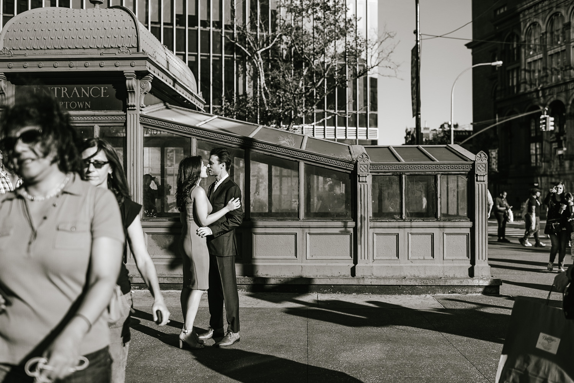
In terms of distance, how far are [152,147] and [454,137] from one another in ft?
246

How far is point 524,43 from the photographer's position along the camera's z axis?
56.0 meters

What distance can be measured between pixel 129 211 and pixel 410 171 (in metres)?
6.14

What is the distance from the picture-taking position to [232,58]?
27.7m

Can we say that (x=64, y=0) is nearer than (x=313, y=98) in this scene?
No

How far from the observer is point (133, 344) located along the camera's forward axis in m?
5.40

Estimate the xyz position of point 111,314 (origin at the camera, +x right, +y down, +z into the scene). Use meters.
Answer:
(-0.76, 0.53, 2.24)

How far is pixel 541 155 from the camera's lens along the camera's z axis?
5366cm

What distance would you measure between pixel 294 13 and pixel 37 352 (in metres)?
22.2

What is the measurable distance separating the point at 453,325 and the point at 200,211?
3462mm

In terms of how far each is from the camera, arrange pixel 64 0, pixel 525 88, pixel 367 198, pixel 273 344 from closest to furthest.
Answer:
pixel 273 344
pixel 367 198
pixel 64 0
pixel 525 88

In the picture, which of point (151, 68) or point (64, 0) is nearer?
point (151, 68)

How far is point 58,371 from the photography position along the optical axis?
1783 millimetres

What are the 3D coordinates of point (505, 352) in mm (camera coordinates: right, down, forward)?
(1387, 1019, 3279)

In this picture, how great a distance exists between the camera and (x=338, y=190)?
835 cm

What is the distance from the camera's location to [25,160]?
196 centimetres

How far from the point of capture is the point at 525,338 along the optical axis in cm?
314

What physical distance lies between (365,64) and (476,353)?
2221cm

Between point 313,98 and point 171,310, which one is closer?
point 171,310

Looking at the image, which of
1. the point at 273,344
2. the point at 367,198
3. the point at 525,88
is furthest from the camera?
the point at 525,88

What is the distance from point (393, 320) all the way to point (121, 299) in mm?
4450

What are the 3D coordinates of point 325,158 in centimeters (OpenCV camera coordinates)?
(61, -52, 829)

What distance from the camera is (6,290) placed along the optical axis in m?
1.95
